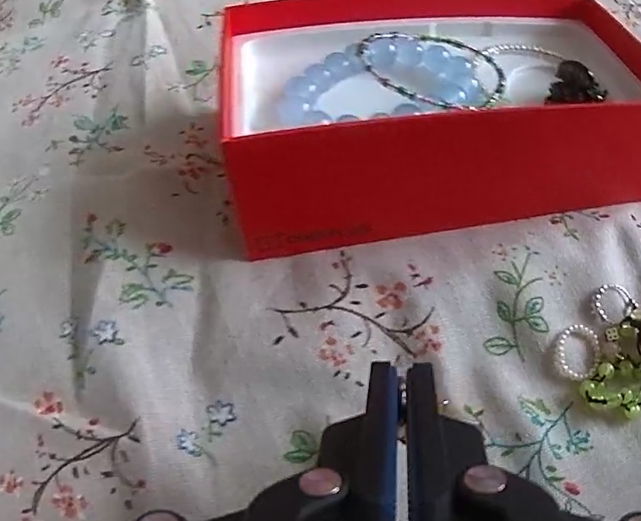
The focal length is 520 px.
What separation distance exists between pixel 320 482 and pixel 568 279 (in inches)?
5.49

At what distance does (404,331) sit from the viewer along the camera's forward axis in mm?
172

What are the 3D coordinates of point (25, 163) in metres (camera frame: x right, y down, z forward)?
(-0.144, -0.045, 0.219)

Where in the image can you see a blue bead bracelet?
(374, 79)

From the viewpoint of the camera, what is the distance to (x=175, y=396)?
0.521 feet

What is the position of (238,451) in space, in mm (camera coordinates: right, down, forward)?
(-26, 58, 150)

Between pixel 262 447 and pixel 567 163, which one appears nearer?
pixel 262 447

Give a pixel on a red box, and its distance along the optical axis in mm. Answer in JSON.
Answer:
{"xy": [445, 173], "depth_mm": 171}

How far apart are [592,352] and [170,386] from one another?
145mm

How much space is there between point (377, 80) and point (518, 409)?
0.127 metres

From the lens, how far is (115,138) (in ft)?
0.748

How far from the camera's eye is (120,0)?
301 mm

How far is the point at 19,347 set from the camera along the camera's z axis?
0.545ft

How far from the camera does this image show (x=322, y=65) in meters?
0.193

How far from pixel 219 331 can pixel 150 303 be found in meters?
0.027

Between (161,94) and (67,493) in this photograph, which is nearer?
(67,493)

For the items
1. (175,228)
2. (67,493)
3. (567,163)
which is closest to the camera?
(67,493)

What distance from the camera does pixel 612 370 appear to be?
0.509ft

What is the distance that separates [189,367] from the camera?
165 millimetres
